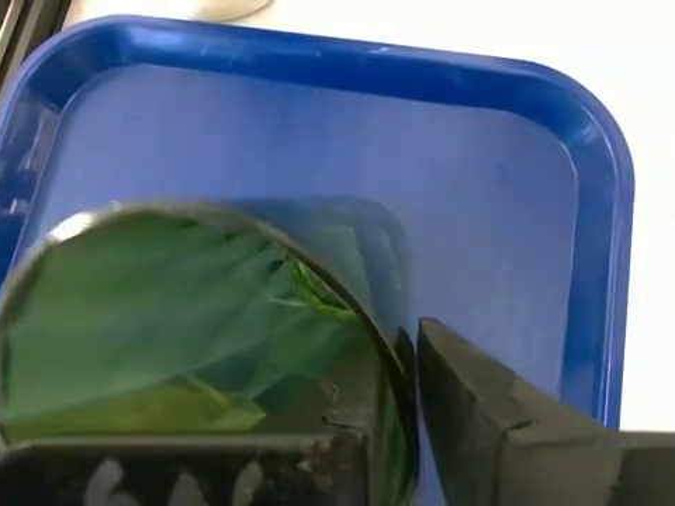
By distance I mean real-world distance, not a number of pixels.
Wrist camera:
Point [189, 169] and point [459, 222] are 16 cm apart.
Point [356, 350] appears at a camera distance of 8 cm.
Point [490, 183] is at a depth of 25 cm.
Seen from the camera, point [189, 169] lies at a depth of 27 cm.
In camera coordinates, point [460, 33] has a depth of 27 cm.
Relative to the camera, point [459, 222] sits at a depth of 24 cm.
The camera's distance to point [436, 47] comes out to 27 cm.
